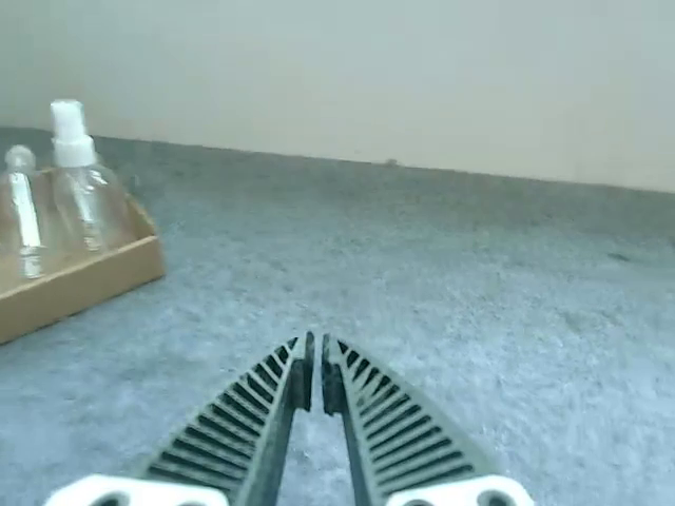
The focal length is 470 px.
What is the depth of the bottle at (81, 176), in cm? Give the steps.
Actual size ≈ 3.7 cm
Edges: (54, 189), (103, 166)
Apparent size = √((103 - 54)² + (189 - 166)²) = 54 px
Distance from the camera = focal length · actual size / apparent size = 470 · 3.7 / 54 = 32.2 cm
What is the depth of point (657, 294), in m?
0.406
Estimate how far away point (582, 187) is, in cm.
53.2
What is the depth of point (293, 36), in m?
0.469
